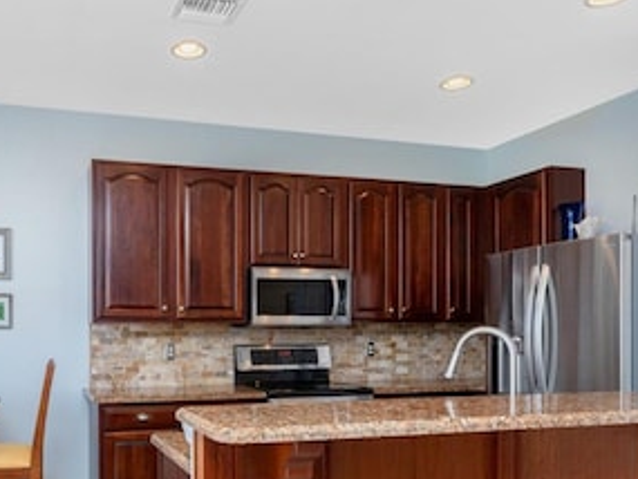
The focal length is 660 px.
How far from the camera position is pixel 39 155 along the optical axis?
4066 millimetres

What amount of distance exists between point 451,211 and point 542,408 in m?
3.24

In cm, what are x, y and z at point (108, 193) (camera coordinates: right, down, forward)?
(-126, -27, 386)

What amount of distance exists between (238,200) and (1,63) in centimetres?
155

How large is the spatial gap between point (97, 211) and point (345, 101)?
1655 millimetres

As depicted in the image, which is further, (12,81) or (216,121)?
(216,121)

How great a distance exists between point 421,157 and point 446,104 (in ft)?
2.98

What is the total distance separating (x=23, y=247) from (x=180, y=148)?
48.4 inches

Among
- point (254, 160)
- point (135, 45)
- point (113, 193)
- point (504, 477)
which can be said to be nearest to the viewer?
point (504, 477)

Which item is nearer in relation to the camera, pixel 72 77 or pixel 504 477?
pixel 504 477

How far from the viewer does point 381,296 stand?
458cm

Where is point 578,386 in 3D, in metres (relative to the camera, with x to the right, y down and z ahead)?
(1.26, 0.74, 3.41)

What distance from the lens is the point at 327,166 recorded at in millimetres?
4940

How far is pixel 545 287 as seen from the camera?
369 cm

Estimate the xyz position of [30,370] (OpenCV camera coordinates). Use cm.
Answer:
(-182, 81, 386)

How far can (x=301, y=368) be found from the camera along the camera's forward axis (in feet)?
14.8

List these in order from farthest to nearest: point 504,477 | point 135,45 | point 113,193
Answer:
point 113,193 > point 135,45 > point 504,477

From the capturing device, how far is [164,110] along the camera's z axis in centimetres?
426

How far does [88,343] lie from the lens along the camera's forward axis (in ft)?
13.2

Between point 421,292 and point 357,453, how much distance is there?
10.4 ft

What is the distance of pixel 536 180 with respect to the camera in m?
4.51

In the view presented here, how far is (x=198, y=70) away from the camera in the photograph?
11.9ft
